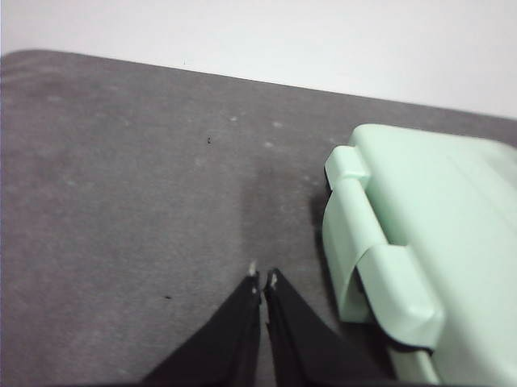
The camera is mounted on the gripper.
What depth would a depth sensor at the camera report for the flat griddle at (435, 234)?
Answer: 21.2 centimeters
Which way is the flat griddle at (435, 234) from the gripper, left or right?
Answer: right
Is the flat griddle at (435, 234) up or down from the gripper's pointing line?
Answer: down
